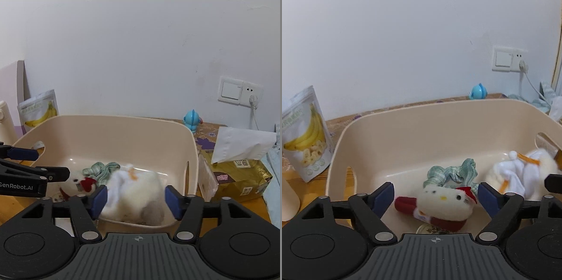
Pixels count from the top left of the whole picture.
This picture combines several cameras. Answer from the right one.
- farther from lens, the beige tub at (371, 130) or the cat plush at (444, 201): The beige tub.
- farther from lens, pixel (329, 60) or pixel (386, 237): Pixel (329, 60).
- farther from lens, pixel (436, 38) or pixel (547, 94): Pixel (547, 94).
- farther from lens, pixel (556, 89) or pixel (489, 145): Pixel (556, 89).
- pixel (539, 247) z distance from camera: 1.7 inches.
